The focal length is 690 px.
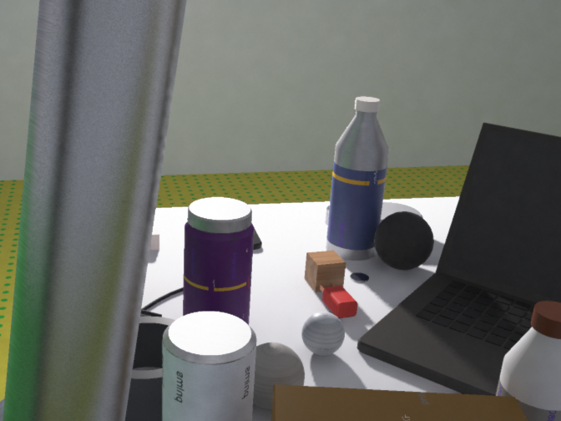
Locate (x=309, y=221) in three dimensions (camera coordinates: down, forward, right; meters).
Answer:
(0.017, 1.018, 0.042)

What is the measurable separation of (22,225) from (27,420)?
0.264ft

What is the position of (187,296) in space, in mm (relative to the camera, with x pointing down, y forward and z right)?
(87, 691, -93)

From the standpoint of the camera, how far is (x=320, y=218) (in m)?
1.033

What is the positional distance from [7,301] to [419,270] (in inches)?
75.08

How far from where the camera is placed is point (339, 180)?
876 mm

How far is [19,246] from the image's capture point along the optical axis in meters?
0.266

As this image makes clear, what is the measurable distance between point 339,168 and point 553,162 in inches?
9.85

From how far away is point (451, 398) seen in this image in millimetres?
458

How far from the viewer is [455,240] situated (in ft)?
2.810

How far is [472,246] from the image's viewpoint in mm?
846

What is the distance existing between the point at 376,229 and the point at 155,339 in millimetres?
367

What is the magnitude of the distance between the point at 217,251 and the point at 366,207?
28.0cm

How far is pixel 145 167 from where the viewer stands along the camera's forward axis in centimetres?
25.7

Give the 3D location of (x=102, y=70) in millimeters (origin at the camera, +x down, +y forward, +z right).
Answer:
(-48, 235, -61)

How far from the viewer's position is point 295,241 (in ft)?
3.104

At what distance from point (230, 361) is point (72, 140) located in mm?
255

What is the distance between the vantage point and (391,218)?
0.864 meters
